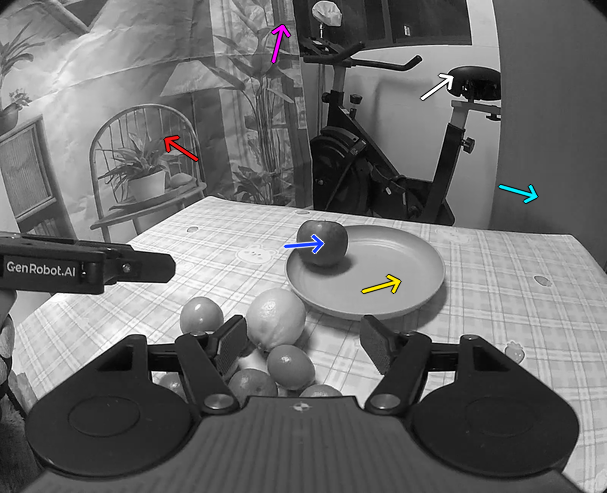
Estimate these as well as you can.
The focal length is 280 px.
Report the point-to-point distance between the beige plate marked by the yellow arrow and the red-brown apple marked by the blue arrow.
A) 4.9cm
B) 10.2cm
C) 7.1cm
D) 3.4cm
B
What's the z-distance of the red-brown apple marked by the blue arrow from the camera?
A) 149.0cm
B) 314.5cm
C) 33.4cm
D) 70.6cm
C
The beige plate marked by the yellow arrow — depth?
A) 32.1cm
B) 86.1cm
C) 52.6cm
A
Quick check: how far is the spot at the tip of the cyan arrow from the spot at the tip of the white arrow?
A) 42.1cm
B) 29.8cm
A
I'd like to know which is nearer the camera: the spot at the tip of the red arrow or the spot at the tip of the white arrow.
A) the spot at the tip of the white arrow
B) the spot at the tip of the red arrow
A
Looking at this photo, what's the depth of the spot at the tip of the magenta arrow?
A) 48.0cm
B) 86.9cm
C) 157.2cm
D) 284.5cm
B
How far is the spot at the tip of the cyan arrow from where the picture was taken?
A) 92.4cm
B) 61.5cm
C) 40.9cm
C
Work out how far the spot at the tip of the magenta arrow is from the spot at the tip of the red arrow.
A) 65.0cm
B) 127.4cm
A
